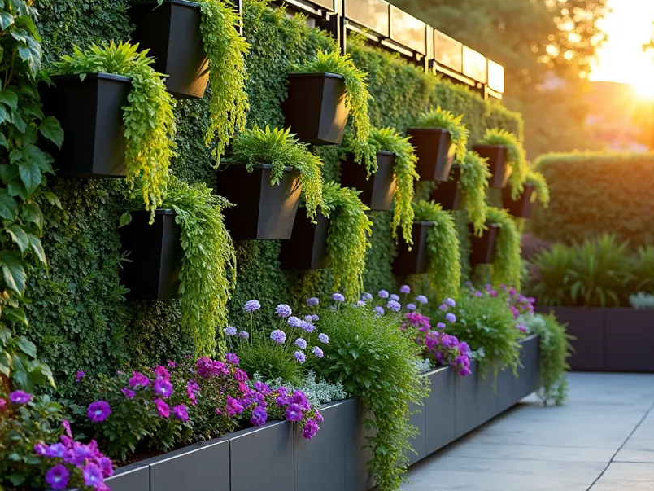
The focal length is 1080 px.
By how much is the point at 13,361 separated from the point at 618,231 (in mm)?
11273

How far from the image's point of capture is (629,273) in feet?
39.5

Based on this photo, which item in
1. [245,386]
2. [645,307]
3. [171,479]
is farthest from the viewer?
[645,307]

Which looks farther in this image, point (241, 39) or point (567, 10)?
point (567, 10)

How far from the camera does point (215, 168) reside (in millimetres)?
5239

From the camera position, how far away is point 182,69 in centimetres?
461

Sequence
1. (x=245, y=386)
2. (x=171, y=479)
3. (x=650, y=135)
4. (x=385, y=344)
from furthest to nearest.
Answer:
(x=650, y=135), (x=385, y=344), (x=245, y=386), (x=171, y=479)

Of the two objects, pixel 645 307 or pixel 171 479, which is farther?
pixel 645 307

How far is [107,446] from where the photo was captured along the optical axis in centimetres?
386

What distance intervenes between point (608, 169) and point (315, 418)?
9950 millimetres

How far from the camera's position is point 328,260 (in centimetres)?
619

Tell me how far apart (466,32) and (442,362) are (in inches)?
734

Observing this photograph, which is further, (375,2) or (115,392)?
(375,2)

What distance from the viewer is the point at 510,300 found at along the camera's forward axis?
9542 mm

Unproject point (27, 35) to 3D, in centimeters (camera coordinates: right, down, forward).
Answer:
(-103, -72, 369)

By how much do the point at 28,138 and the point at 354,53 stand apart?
12.4 ft

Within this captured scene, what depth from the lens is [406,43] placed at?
27.3 ft

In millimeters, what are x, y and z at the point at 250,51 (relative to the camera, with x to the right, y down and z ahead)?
(-409, -1030, 5736)

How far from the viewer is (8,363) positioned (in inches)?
142

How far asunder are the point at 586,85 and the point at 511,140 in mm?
18981

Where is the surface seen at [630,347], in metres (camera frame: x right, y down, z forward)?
(3.23, 1.08, 11.65)

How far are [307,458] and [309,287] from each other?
1.86m

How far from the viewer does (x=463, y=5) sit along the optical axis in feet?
81.7
